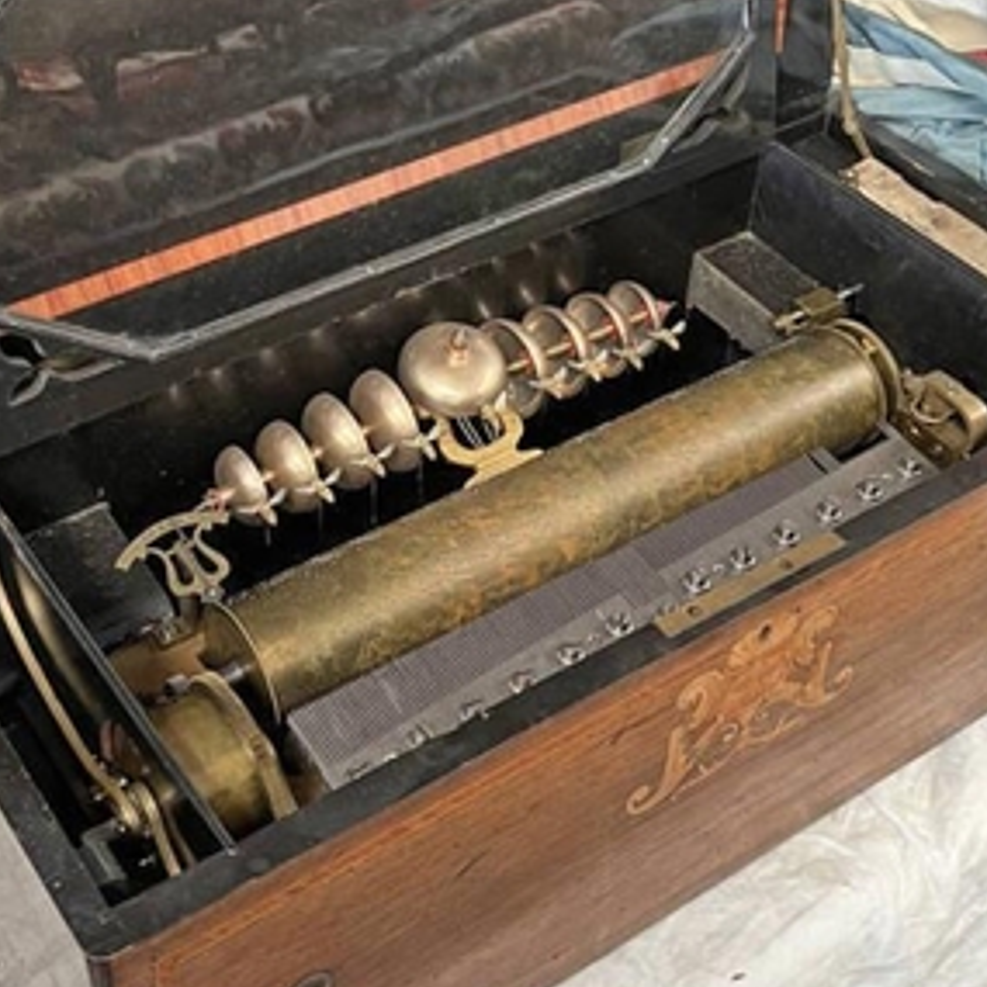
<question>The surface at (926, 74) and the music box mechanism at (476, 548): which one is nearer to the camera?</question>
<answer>music box mechanism at (476, 548)</answer>
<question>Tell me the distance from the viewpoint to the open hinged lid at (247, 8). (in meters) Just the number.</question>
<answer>1.17</answer>
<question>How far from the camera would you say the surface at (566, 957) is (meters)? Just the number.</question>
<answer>1.21</answer>
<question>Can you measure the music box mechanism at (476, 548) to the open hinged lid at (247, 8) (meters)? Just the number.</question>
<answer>0.25</answer>
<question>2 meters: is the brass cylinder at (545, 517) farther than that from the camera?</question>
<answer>nope</answer>
